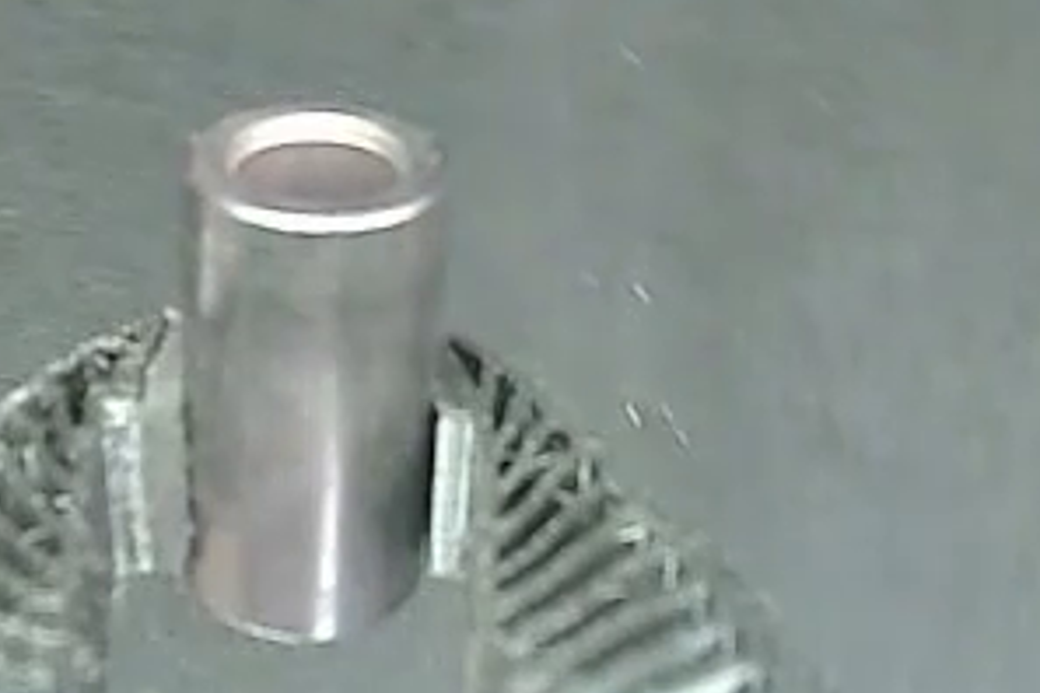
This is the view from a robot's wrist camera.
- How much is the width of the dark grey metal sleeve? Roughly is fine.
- roughly 0.02 m
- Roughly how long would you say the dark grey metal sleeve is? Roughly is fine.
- roughly 0.04 m
